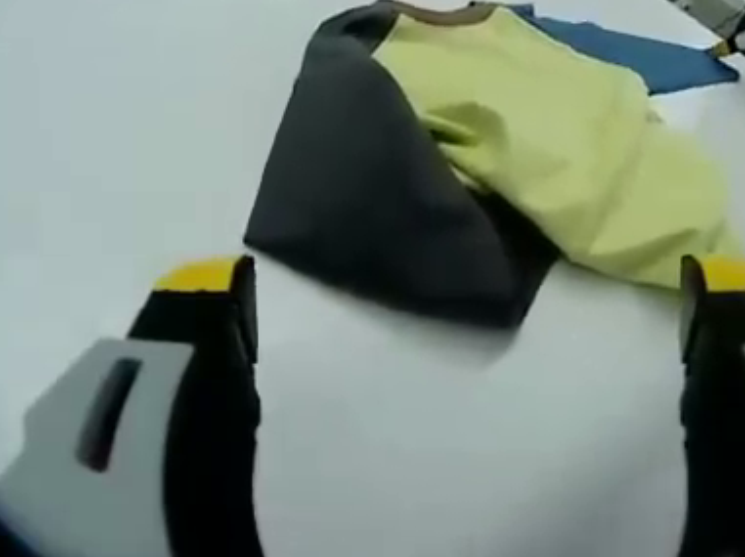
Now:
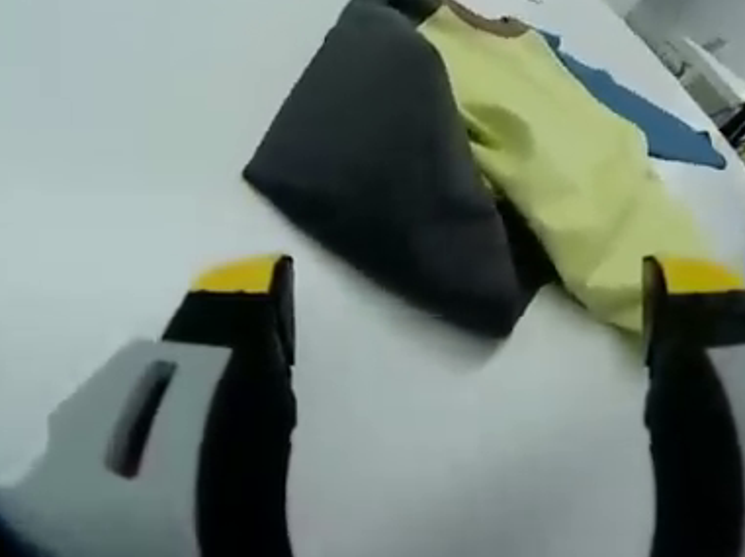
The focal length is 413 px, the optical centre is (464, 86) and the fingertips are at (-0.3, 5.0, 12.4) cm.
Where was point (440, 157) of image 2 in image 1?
[413, 173]
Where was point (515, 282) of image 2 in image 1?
[511, 277]
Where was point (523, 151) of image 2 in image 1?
[501, 141]
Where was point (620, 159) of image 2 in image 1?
[615, 112]
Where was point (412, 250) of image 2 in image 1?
[403, 267]
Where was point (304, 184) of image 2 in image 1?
[296, 233]
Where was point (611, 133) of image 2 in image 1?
[602, 87]
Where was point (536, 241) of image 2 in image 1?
[533, 225]
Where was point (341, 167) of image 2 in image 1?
[325, 207]
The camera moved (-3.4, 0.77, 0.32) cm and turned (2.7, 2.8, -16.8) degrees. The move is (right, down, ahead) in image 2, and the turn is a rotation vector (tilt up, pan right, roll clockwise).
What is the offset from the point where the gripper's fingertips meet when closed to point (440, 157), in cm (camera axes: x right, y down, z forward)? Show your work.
Match in image 1: (413, 173)
Lens distortion: small
Without the rotation = (413, 173) rotated by (-2.7, -2.8, 16.8) degrees = (366, 172)
Shift in x = 366 − 440 = -74 px
Pixels from centre = 366 − 464 = -98 px
Depth = (focal length × move right − pixels from centre × move ahead) ÷ shift = (413 × (-3.4) − (-98) × 0.32) ÷ (-74) = (-1404.2 − (-31.36)) ÷ (-74) = -1372.84 ÷ (-74) = 18.6 cm
Right of the camera = (x − centre x) × depth ÷ focal length = (440 − 464) × 18.6 ÷ 413 = -1.1 cm
Down from the camera = (y − centre y) × depth ÷ focal length = (157 − 86) × 18.6 ÷ 413 = 3.2 cm
From the fingertips = (right, down, depth) − fingertips = (-1.1, 3.2, 18.6) − (-0.3, 5.0, 12.4) = (-0.8, -1.8, 6.2) cm
Is that point where the fingertips would close? no
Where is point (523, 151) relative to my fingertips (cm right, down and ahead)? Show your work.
Match in image 1: (501, 141)
Lens distortion: small
Without the rotation = (501, 141) rotated by (-2.7, -2.8, 16.8) degrees = (461, 166)
Shift in x = 461 − 523 = -62 px
Pixels from centre = 461 − 464 = -3 px
Depth = (focal length × move right − pixels from centre × move ahead) ÷ shift = (413 × (-3.4) − (-3) × 0.32) ÷ (-62) = (-1404.2 − (-0.96)) ÷ (-62) = -1403.24 ÷ (-62) = 22.6 cm
Right of the camera = (x − centre x) × depth ÷ focal length = (523 − 464) × 22.6 ÷ 413 = 3.2 cm
Down from the camera = (y − centre y) × depth ÷ focal length = (151 − 86) × 22.6 ÷ 413 = 3.6 cm
From the fingertips = (right, down, depth) − fingertips = (3.2, 3.6, 22.6) − (-0.3, 5.0, 12.4) = (3.5, -1.4, 10.2) cm
Is that point where the fingertips would close? no
